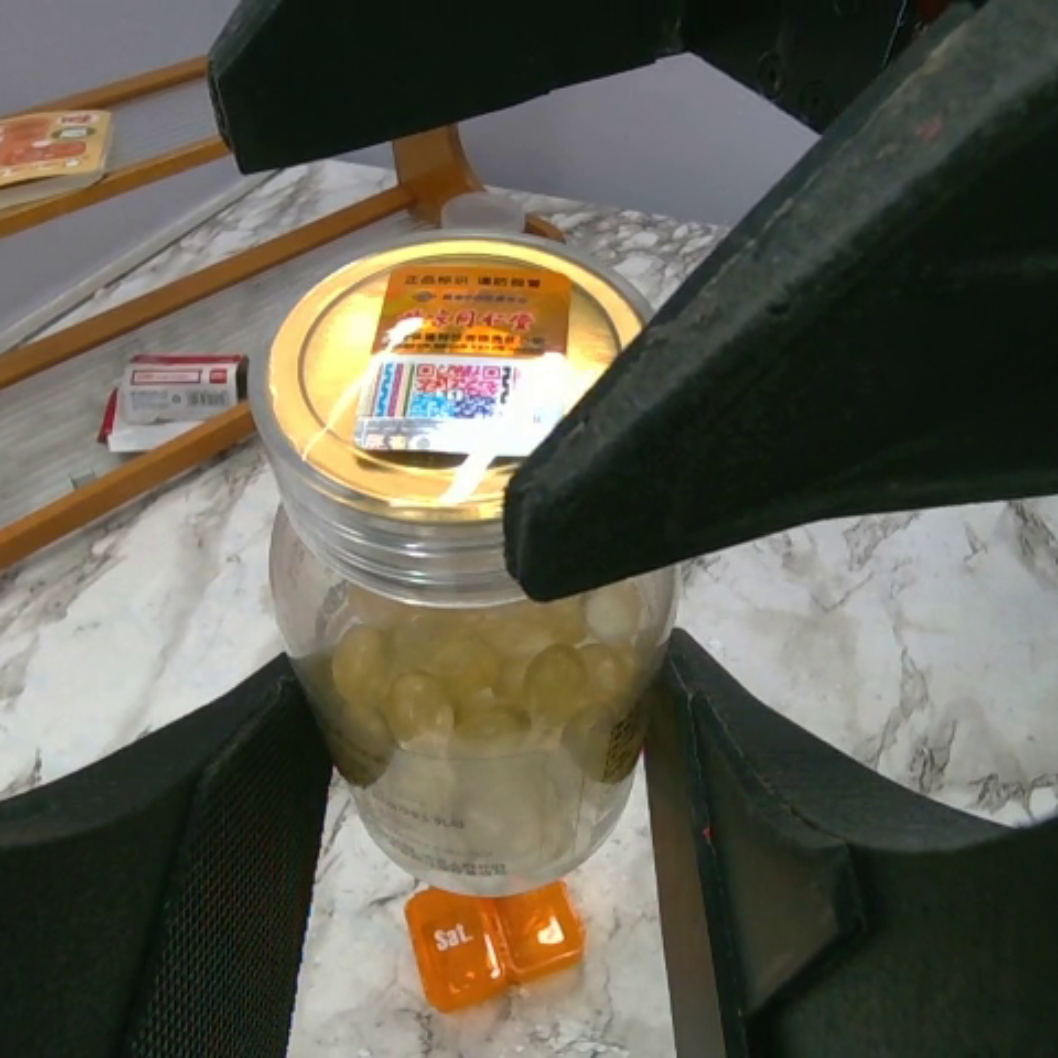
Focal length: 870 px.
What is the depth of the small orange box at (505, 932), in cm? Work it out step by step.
Actual size: about 5.8 cm
Endpoints: (417, 956), (575, 913)
Apparent size = sqrt((575 - 417)^2 + (956 - 913)^2) = 164 px
Distance from the camera = focal length * actual size / apparent size = 870 * 5.8 / 164 = 30.8 cm
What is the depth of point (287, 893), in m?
0.111
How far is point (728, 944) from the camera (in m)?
0.089
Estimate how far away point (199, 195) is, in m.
0.769
